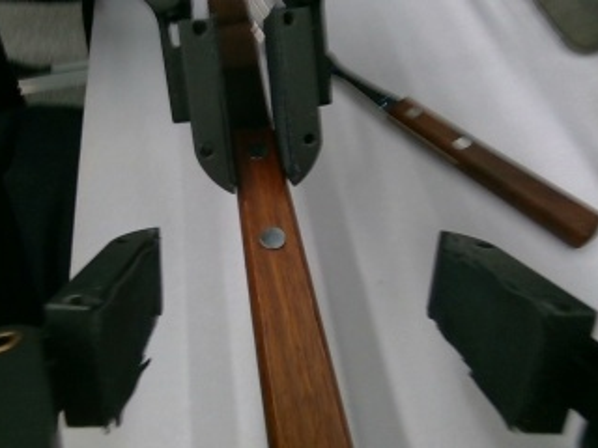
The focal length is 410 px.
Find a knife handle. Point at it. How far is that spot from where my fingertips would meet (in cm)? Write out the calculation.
Where the fingertips would meet: pixel (287, 255), depth ~ 11.2 cm
Knife handle: pixel (570, 219), depth ~ 15.8 cm
Ahead = object depth - fingertip depth = 15.8 - 11.2 = 4.6 cm
Right of the fingertips ~ 11.5 cm
Down from the fingertips ~ -1.1 cm
Total distance = sqrt(ahead**2 + right**2 + down**2) = sqrt(4.6**2 + 11.5**2 + (-1.1)**2) = 12.4 cm
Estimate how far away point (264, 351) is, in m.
0.084
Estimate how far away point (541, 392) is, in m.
0.064
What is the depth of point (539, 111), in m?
0.198
